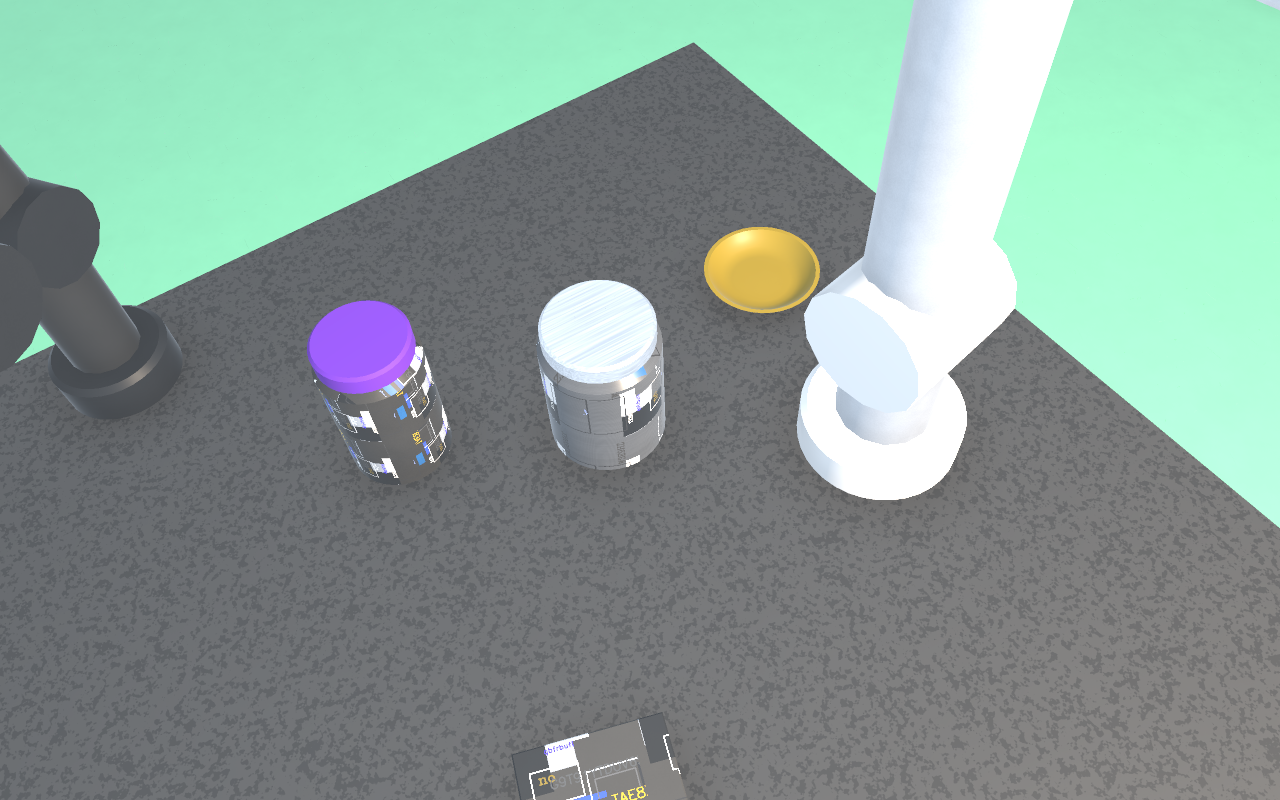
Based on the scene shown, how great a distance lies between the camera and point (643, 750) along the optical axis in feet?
1.815

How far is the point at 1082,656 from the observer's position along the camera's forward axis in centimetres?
60.1

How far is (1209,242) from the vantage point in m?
1.645

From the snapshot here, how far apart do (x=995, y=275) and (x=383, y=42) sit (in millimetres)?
1740

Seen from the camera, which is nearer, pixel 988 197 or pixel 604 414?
pixel 988 197

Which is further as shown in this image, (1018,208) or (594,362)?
(1018,208)

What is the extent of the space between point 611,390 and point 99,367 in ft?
1.188

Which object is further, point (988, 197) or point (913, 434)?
point (913, 434)

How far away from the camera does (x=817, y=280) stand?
2.472 feet

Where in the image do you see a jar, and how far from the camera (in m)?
(602, 373), 0.597 m

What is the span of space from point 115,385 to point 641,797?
447 millimetres

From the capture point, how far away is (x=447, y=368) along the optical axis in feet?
2.426

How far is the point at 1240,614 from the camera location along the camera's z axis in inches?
24.08

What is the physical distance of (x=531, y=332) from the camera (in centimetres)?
75.6

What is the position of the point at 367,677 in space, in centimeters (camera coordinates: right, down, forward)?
(-16.1, 16.4, 61.0)

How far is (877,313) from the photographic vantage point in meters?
0.537

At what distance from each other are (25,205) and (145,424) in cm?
18.5

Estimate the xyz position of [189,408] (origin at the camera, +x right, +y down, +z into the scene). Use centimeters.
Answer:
(-31.8, 0.6, 72.8)
